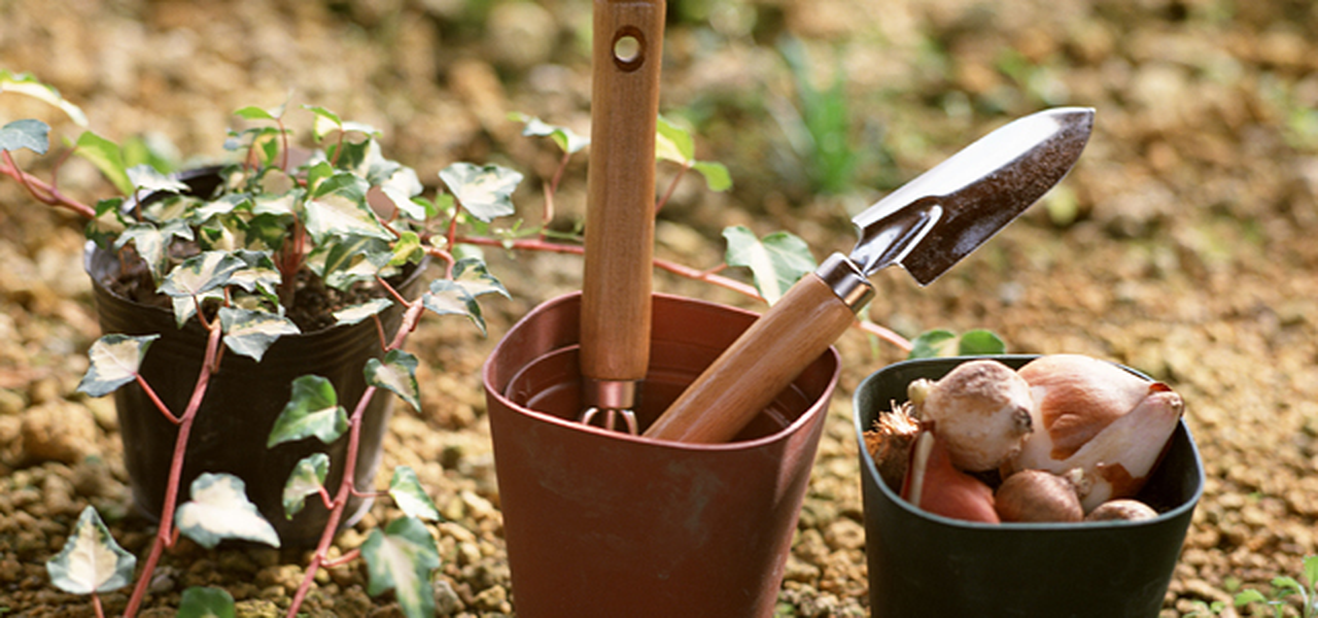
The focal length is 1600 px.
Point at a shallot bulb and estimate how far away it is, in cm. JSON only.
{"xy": [1121, 450], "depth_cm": 62.6}
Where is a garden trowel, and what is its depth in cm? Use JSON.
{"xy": [884, 239], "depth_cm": 65.8}
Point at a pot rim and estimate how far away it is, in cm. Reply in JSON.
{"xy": [645, 439], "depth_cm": 61.7}
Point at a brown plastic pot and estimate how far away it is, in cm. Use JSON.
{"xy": [241, 404], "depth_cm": 72.8}
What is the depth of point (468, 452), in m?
0.882
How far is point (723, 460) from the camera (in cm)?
61.6
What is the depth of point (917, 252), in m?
0.654
